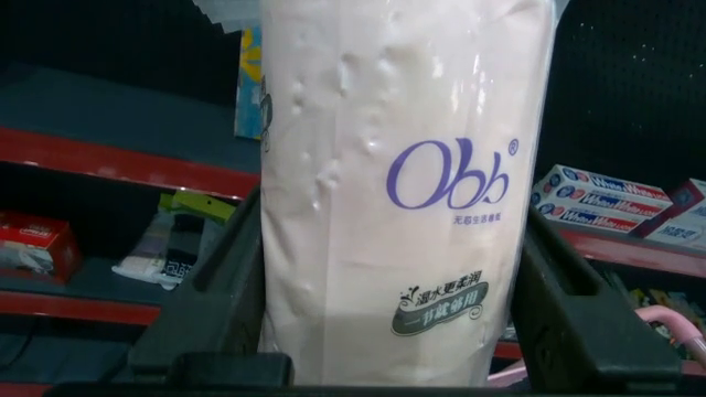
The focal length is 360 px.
I want to know how far the point at 136,98 is from the point at 168,31. (in millimeters) Just the number. 110
Is the point at 136,98 less than 870 millimetres from the camera? yes
Of the point at 113,277 and the point at 49,363, which is a longer way from the camera? point at 49,363
Quick check: how far is the point at 49,363 from the point at 53,346 (millimeters)? Just the number. 42
Let me know the depth of the point at 85,281. (in millimeters) Just the number. 725
